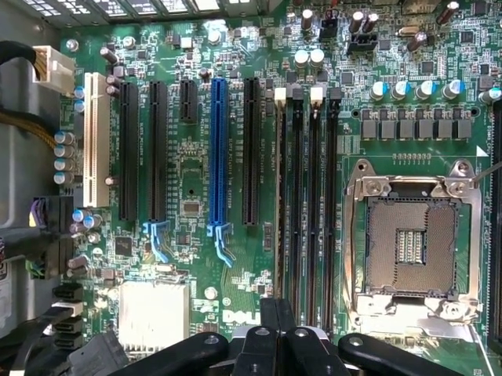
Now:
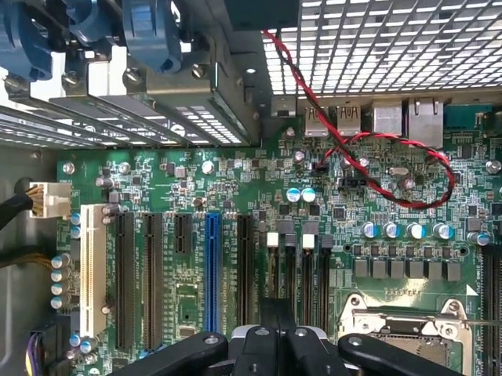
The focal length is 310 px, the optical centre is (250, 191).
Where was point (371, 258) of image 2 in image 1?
[380, 121]
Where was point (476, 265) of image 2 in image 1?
[487, 125]
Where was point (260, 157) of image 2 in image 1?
[268, 25]
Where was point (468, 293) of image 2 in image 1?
[478, 154]
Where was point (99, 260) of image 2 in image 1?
[103, 129]
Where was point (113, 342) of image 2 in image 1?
[116, 220]
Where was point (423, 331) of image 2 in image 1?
[432, 194]
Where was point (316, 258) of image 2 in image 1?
[324, 124]
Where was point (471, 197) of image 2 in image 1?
[483, 56]
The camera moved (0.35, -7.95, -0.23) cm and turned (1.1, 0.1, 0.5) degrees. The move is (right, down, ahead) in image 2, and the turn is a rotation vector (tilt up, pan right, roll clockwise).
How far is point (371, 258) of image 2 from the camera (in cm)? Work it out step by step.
In image 1: (380, 121)
Lens distortion: small
Corrected for the turn = (380, 121) rotated by (-1.1, -0.1, -0.5) degrees = (378, 126)
Shift in y = 126 - 258 = -132 px
Pixels from centre = 126 - 191 = -65 px
Depth = (focal length * move down - pixels from centre * move ahead) / shift = (310 * (-7.95) - (-65) * (-0.23)) / (-132) = (-2464.5 - 14.95) / (-132) = -2479.45 / (-132) = 18.8 cm
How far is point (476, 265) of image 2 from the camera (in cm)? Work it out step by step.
In image 1: (487, 125)
Lens distortion: small
Corrected for the turn = (487, 125) rotated by (-1.1, -0.1, -0.5) degrees = (485, 129)
Shift in y = 129 - 265 = -136 px
Pixels from centre = 129 - 191 = -62 px
Depth = (focal length * move down - pixels from centre * move ahead) / shift = (310 * (-7.95) - (-62) * (-0.23)) / (-136) = (-2464.5 - 14.26) / (-136) = -2478.76 / (-136) = 18.2 cm
